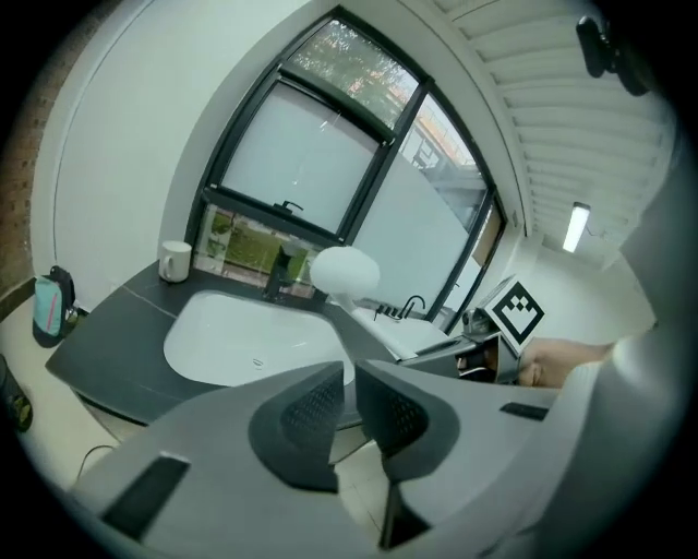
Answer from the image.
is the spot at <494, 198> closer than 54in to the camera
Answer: No.
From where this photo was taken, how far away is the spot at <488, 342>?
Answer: Approximately 0.196m.
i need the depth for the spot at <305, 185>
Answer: Approximately 1.056m.
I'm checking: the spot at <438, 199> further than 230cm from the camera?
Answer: No.
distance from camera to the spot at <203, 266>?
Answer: Approximately 0.944m.
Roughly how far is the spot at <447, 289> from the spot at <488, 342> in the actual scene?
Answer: Approximately 2.552m.
